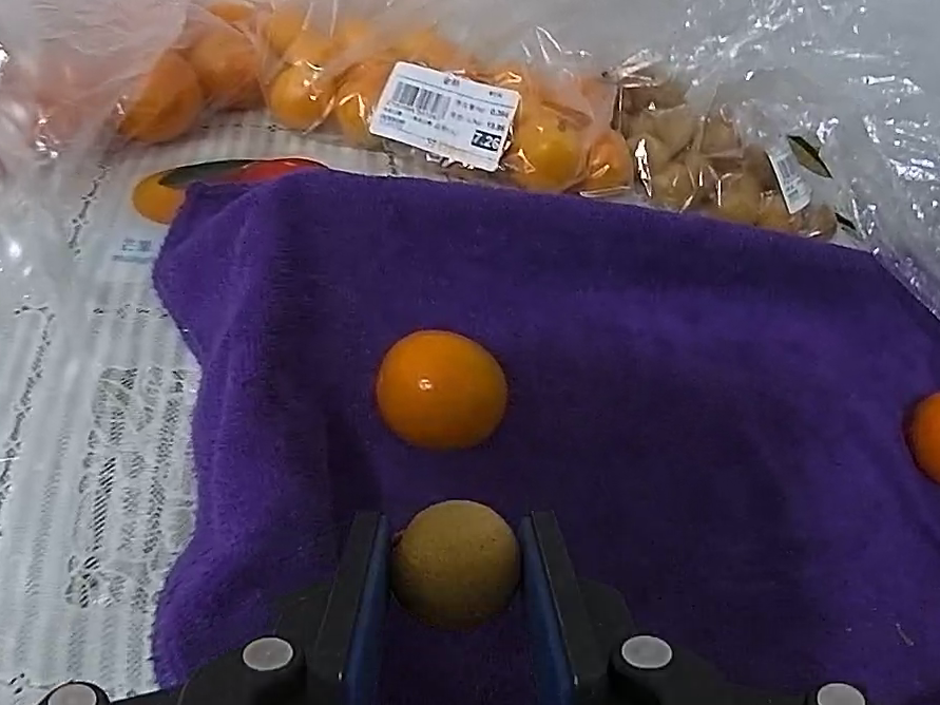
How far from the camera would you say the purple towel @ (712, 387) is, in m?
It's 0.222 m away.

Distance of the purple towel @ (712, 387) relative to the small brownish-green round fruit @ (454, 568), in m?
The distance is about 0.152 m.

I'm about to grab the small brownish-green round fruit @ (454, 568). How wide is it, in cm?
I'd estimate 2.2 cm.

